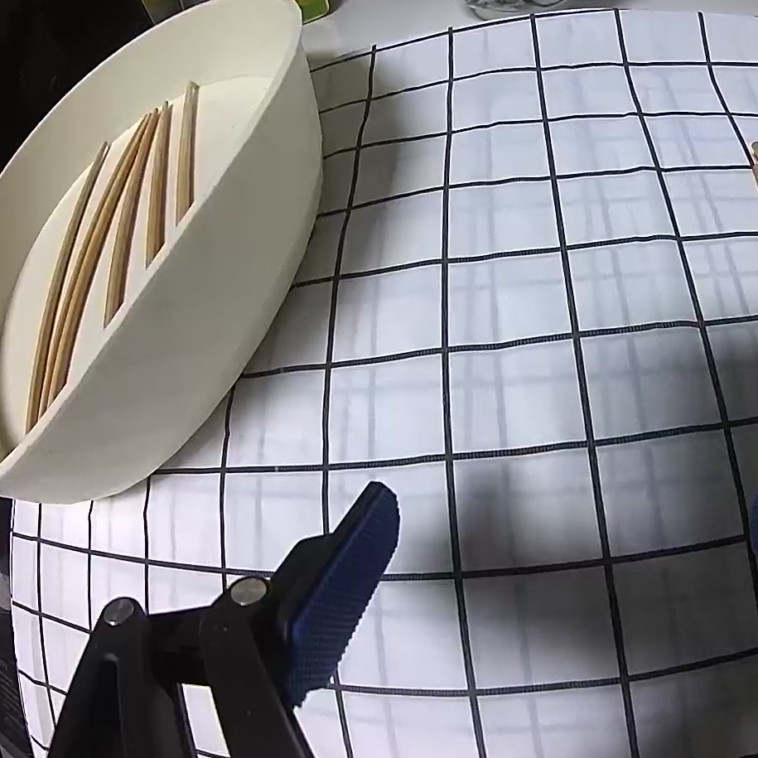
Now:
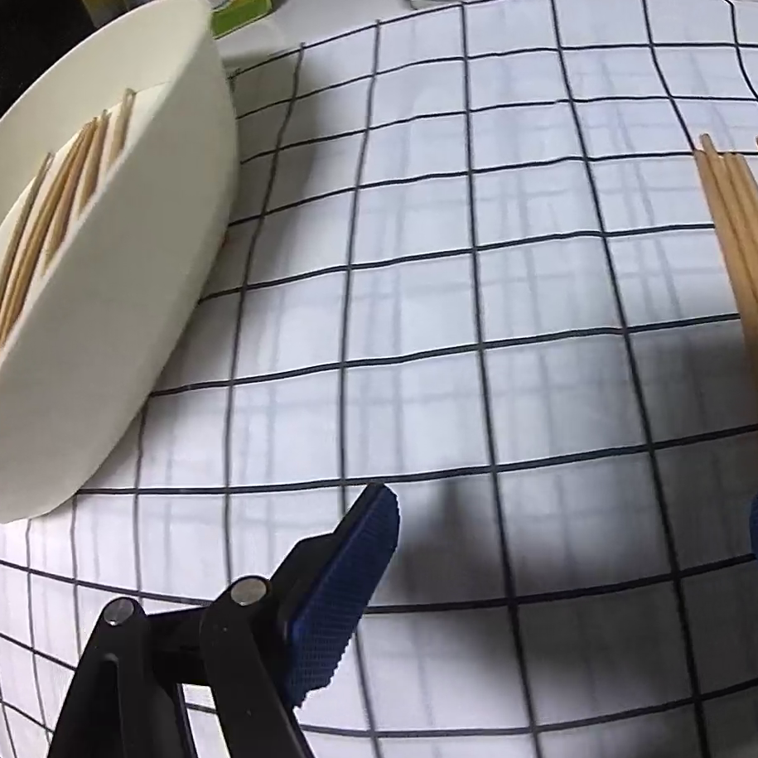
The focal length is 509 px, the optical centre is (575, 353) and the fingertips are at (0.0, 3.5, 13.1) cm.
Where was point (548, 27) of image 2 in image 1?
[614, 43]
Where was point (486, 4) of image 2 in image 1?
[554, 18]
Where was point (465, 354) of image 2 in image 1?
[560, 342]
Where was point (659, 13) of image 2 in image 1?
[715, 33]
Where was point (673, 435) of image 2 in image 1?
[744, 415]
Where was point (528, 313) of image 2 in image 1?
[616, 306]
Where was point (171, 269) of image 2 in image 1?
[272, 256]
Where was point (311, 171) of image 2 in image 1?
[395, 169]
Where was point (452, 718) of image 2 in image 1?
[548, 673]
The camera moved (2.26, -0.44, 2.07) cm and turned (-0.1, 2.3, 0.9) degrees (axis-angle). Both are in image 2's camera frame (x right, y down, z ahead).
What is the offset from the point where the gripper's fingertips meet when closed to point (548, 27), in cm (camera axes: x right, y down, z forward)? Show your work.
Same point in image 1: (614, 43)
Lens distortion: too large to triangulate
Estimated depth ≈ 21.9 cm
Right of the camera ≈ -1.3 cm
Down from the camera ≈ -16.5 cm
From the fingertips = (right, down, depth) - fingertips = (-1.3, -16.5, 21.9) - (0.0, 3.5, 13.1) = (-1.3, -20.0, 8.8) cm
Between the fingers? no
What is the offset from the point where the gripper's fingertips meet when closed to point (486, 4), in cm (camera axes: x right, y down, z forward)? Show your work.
Same point in image 1: (554, 18)
Lens distortion: too large to triangulate
Estimated depth ≈ 21.7 cm
Right of the camera ≈ -4.6 cm
Down from the camera ≈ -18.2 cm
From the fingertips = (right, down, depth) - fingertips = (-4.6, -18.2, 21.7) - (0.0, 3.5, 13.1) = (-4.6, -21.7, 8.6) cm
Between the fingers? no
